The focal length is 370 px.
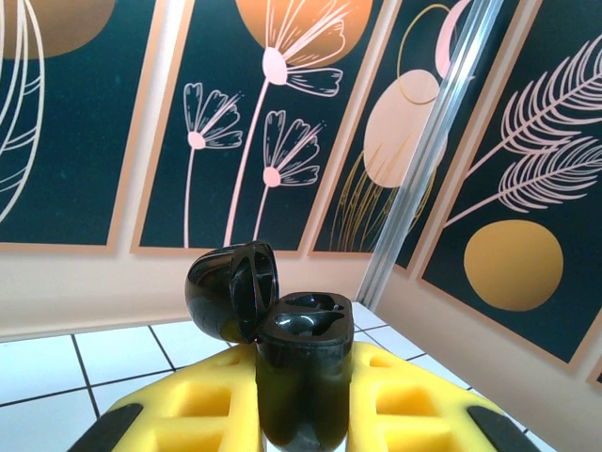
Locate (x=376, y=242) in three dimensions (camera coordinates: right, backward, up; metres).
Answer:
(0.187, -0.897, -0.035)

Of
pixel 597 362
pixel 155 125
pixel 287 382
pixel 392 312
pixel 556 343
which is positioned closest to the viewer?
pixel 287 382

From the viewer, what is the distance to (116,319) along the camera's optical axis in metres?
0.542

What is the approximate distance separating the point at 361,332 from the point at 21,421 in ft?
1.804

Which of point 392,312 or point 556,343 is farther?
point 392,312

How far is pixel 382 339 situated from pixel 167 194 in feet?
1.617

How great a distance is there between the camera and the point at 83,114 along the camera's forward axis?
16.63 inches

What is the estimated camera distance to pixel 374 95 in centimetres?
69.7

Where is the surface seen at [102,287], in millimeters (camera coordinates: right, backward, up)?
(-274, -515, -83)

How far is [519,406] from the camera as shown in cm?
68.4

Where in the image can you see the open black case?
(301,330)

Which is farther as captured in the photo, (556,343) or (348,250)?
(348,250)

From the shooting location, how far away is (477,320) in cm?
75.5

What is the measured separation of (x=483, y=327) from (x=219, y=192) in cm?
58.2

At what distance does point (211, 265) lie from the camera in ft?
0.276

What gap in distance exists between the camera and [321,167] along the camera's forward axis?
68.6cm

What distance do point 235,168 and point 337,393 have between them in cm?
52.7

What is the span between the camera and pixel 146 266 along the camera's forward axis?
545 mm
